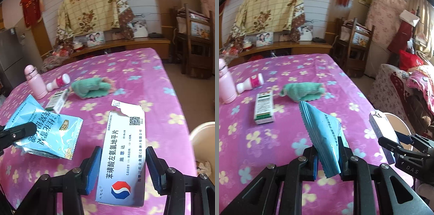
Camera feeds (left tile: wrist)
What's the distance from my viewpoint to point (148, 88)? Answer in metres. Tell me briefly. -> The z-distance from the camera to point (148, 88) is 0.303 m.
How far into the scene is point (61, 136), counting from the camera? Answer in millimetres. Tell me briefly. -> In camera coordinates, point (61, 136) has a depth of 161 mm.
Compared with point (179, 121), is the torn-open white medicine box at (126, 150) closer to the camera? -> Yes.
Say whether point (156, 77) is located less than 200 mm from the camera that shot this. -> No.
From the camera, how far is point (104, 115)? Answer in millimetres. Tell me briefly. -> In camera coordinates, point (104, 115) has a depth of 264 mm.
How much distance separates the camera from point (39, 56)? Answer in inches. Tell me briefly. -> Looking through the camera, point (39, 56) is about 68.7 in away.
